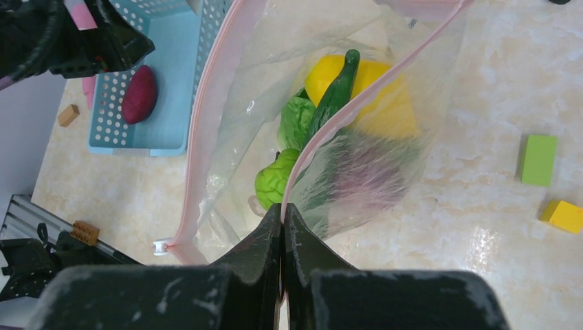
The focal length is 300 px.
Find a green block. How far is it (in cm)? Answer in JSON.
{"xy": [539, 151], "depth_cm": 31.3}
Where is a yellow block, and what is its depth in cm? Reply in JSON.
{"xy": [564, 214], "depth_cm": 29.4}
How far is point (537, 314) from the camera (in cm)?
31.1
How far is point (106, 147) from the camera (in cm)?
46.7
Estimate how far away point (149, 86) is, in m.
0.529
